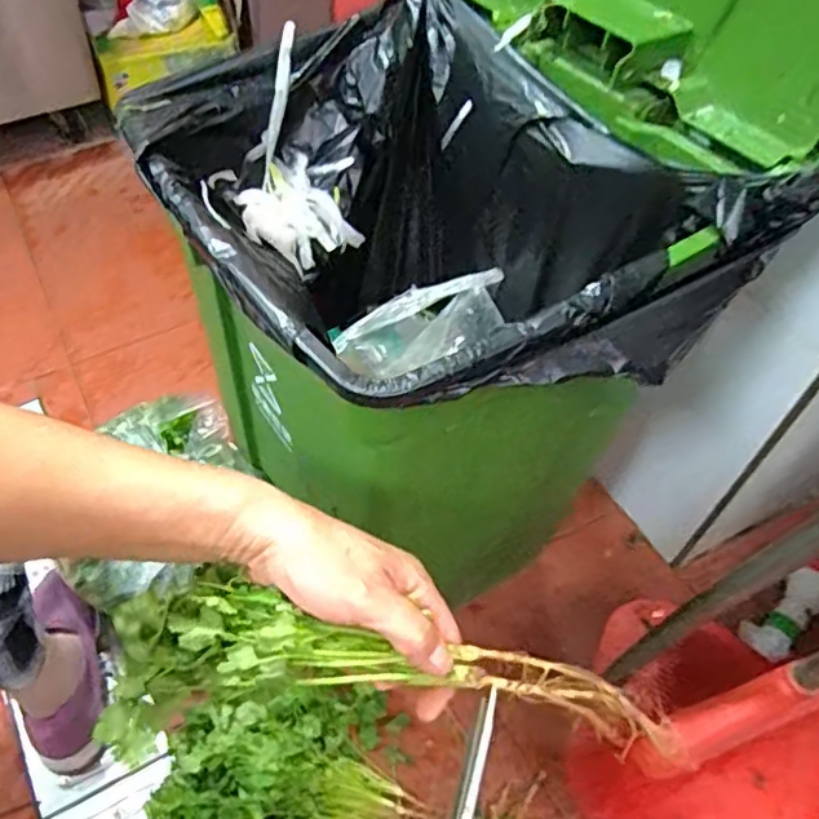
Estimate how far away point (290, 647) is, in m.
0.34
